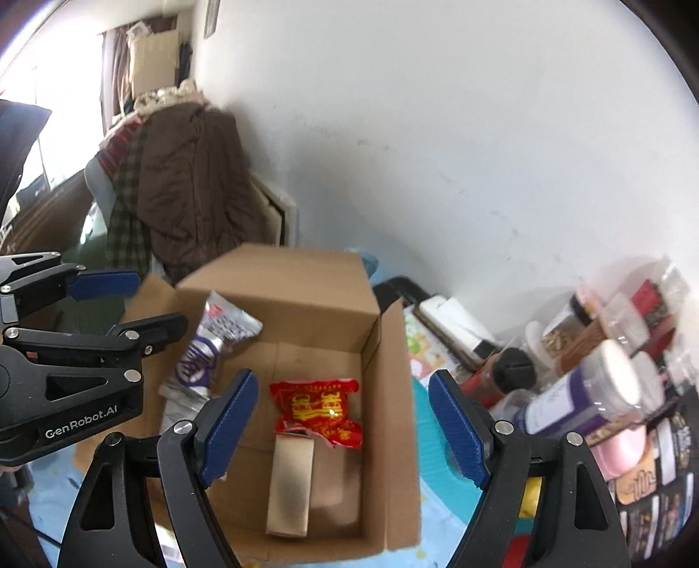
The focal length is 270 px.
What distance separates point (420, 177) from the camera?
1.322ft

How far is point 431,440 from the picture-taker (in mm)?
282

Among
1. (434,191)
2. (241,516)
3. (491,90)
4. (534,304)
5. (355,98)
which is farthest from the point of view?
(355,98)

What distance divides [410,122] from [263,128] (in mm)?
625

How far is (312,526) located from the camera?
0.192 meters

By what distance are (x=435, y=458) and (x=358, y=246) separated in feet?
1.526

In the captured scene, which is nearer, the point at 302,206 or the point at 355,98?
the point at 355,98

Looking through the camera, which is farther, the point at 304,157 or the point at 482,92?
the point at 304,157

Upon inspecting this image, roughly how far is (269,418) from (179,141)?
25.98 inches

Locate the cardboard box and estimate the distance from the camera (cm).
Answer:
(385, 350), 24.8 cm

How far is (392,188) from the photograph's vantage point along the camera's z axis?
46.0 centimetres

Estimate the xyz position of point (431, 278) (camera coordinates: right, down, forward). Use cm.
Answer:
(15.6, -3.6, 46.5)

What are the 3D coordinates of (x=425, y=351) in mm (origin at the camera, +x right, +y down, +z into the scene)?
(118, 78, 375)

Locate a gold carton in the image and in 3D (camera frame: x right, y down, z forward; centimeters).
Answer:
(291, 485), at (-4.6, 16.1, 18.8)

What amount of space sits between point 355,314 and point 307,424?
4.79 inches

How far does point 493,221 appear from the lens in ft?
1.084

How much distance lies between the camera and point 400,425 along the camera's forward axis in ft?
0.606

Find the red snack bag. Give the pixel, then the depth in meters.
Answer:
(321, 411), 0.248 meters

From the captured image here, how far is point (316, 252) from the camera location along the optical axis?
47.0cm

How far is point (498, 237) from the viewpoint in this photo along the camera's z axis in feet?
1.091
